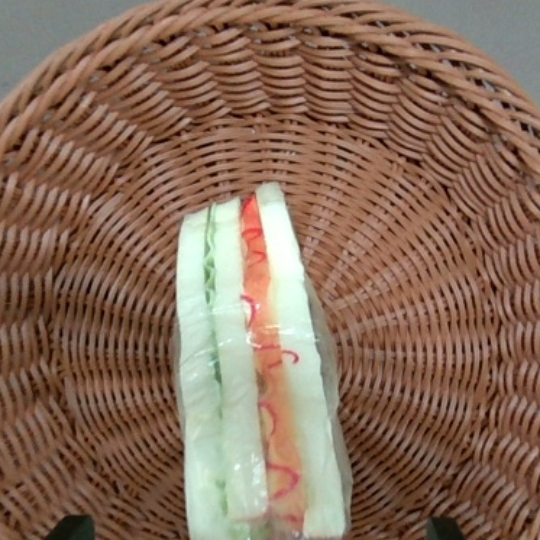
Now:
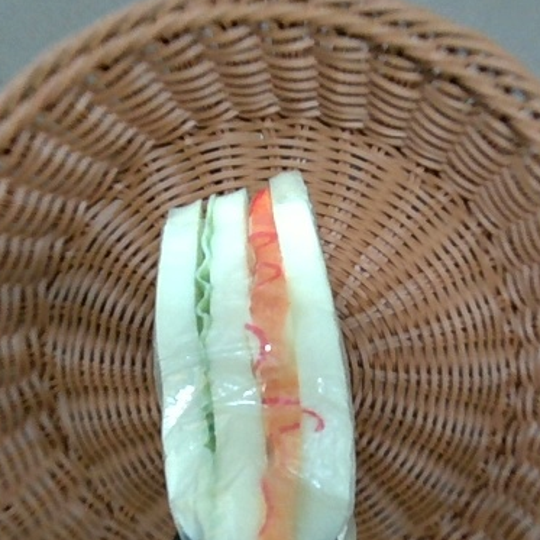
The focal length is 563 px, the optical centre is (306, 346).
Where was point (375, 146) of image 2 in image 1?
[360, 139]
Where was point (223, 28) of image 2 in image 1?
[216, 30]
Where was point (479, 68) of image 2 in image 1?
[452, 63]
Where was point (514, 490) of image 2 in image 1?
[497, 460]
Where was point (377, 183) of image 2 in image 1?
[362, 172]
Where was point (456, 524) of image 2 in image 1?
[444, 496]
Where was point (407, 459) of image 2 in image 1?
[396, 434]
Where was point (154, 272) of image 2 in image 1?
[156, 261]
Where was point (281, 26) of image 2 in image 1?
[269, 28]
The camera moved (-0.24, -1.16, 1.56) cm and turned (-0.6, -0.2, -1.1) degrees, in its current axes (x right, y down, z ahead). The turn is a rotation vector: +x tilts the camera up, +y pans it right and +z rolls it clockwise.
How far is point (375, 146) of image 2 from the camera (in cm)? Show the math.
Match in image 1: (360, 139)
Lens distortion: small
Without the rotation = (360, 139) rotated by (0.6, 0.2, 1.1) degrees = (366, 133)
Disparity in y = 133 - 146 = -13 px
Pixels from centre = 133 - 346 = -213 px
Depth = (focal length · move down - pixels from centre · move ahead) / disparity = (563 · (-1.16) - (-213) · 1.56) / (-13) = (-653.08 - (-332.28)) / (-13) = -320.8 / (-13) = 24.7 cm
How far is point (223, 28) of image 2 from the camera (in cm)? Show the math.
Match in image 1: (216, 30)
Lens distortion: small
Without the rotation = (216, 30) rotated by (0.6, 0.2, 1.1) degrees = (224, 21)
Disparity in y = 21 - 28 = -7 px, too small to triangulate
Estimated depth ≈ 19.7 cm
